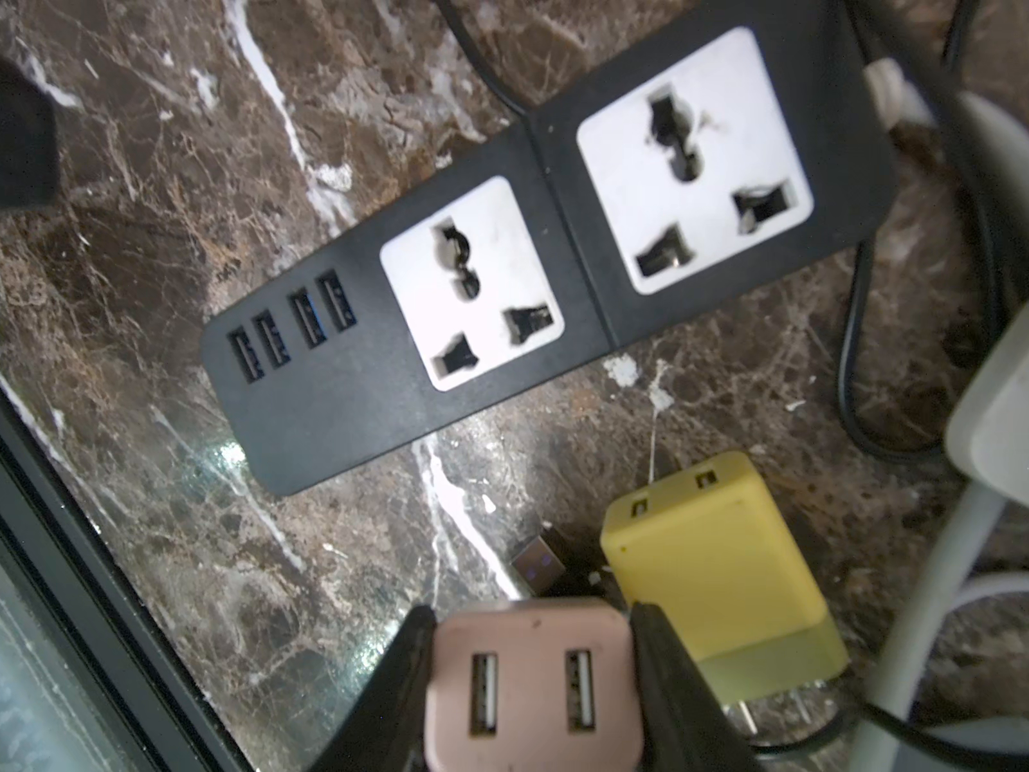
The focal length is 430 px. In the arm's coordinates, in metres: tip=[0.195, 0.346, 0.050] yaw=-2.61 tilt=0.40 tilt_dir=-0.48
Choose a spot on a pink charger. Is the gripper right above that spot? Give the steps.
Pink charger: at (527, 689)
Spot straight below the gripper: (539, 631)
Offset right in the image ≈ 0.003 m
Offset up in the image ≈ 0.004 m
Image right, in the arm's axes = (cos(yaw), sin(yaw)) = (cos(-2.61), sin(-2.61)) = (-0.862, -0.507)
Image up, in the arm's axes = (-sin(yaw), cos(yaw)) = (0.507, -0.862)
Move = offset right × image right + offset up × image up = 0.003 × (-0.862, -0.507) + 0.004 × (0.507, -0.862) = (-0.001, -0.005) m
New position = tip + move = (0.195, 0.346) + (-0.001, -0.005) = (0.194, 0.341) m
Length of the move = √((-0.001)² + (-0.005)²) = 0.005 m
Lined up (within 0.02 m)? 0.005 < 0.02, so yes
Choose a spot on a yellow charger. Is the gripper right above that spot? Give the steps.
Yellow charger: at (710, 555)
Spot straight below the gripper: (539, 631)
Offset right in the image ≈ 0.036 m
Offset up in the image ≈ 0.015 m
Image right, in the arm's axes = (cos(yaw), sin(yaw)) = (cos(-2.61), sin(-2.61)) = (-0.862, -0.507)
Image up, in the arm's axes = (-sin(yaw), cos(yaw)) = (0.507, -0.862)
Move = offset right × image right + offset up × image up = 0.036 × (-0.862, -0.507) + 0.015 × (0.507, -0.862) = (-0.023, -0.031) m
New position = tip + move = (0.195, 0.346) + (-0.023, -0.031) = (0.172, 0.315) m
Length of the move = √((-0.023)² + (-0.031)²) = 0.039 m
Lined up (within 0.02 m)? 0.039 ≥ 0.02, so no
